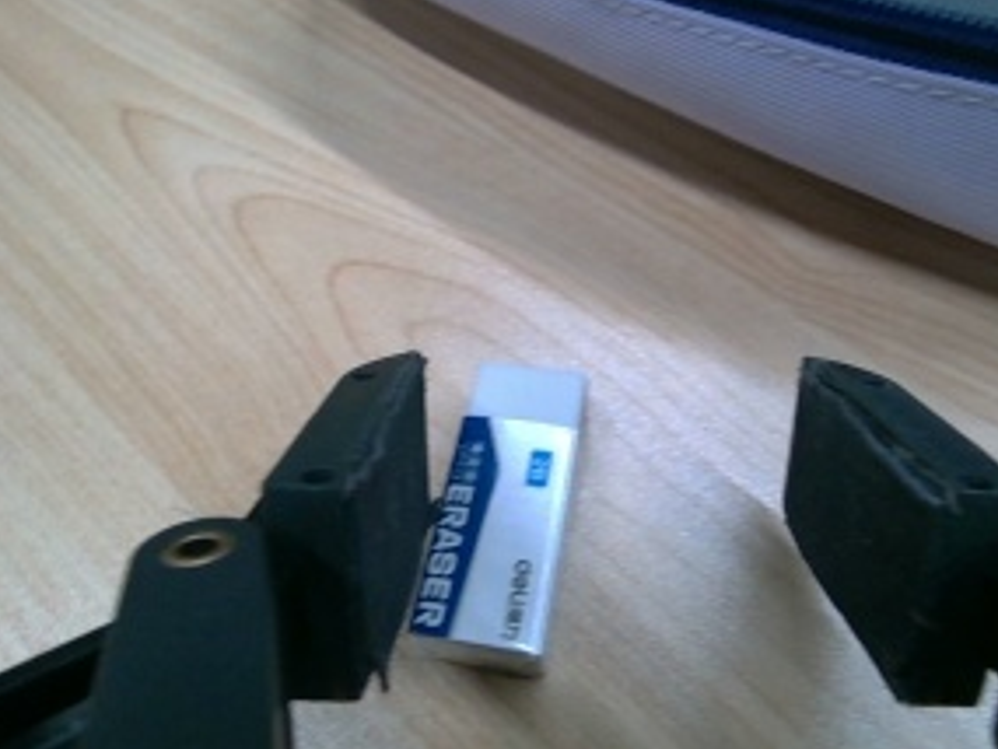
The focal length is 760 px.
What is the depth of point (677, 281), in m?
0.138
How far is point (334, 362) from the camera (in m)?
0.132
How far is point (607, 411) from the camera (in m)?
0.124
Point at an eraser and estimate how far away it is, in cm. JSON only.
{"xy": [484, 589], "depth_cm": 9.8}
